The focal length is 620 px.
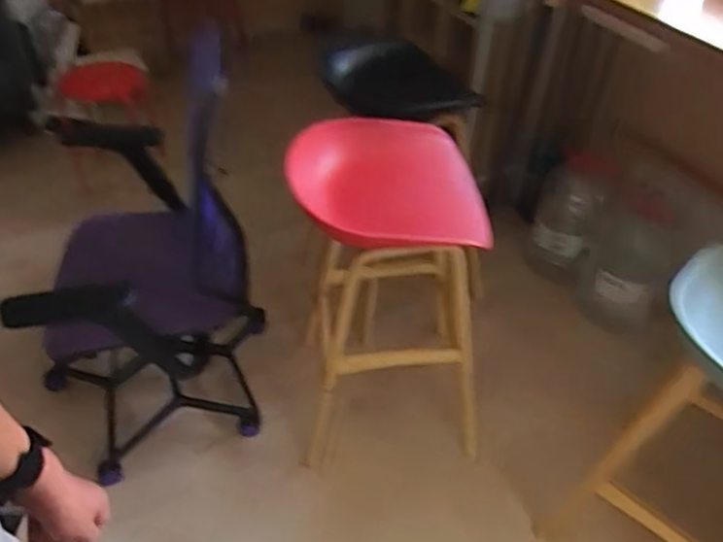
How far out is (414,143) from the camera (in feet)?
4.901

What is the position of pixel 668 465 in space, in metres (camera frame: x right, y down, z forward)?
(0.775, 0.492, 1.565)

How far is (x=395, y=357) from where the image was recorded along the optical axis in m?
1.575

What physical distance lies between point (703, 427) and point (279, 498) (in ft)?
3.697

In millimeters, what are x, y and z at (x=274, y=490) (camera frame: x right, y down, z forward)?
(-248, 624, 1764)

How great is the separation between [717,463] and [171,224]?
5.312 feet

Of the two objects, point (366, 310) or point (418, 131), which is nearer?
point (418, 131)

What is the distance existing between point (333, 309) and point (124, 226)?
69.6 centimetres

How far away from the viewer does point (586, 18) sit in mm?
1621

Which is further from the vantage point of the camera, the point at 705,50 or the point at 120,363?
the point at 120,363

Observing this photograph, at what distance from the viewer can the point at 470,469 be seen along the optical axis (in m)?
1.739

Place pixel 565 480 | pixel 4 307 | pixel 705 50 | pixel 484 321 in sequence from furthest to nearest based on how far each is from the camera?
pixel 484 321, pixel 565 480, pixel 705 50, pixel 4 307

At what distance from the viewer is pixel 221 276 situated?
73.36 inches

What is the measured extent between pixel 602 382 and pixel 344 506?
0.794 metres

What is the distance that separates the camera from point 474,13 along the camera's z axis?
2.216m

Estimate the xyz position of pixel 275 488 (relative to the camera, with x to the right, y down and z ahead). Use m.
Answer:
(-0.245, 0.620, 1.766)

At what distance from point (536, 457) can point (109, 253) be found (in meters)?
1.415

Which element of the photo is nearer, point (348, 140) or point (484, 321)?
point (348, 140)

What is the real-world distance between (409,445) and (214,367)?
63.6 cm

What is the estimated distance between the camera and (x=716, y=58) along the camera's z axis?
1.421m

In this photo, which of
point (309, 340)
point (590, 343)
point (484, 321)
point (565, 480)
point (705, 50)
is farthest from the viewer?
point (309, 340)

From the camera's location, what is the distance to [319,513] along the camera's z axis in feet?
5.667

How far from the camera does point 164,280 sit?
1.914 metres
